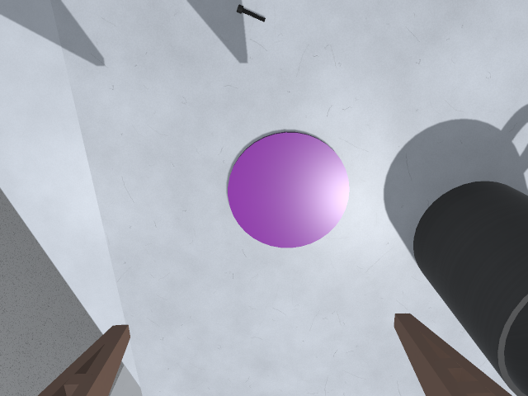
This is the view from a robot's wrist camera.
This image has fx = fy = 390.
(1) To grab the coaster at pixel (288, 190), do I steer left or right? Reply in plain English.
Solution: Right, judging by the image.
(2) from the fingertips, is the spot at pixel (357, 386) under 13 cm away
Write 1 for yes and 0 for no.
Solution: 0
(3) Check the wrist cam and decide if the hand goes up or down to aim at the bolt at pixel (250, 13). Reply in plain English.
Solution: Looks like up.
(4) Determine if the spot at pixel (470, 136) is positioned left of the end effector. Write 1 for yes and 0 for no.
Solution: 0
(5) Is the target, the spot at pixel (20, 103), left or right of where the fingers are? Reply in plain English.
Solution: My answer: left.
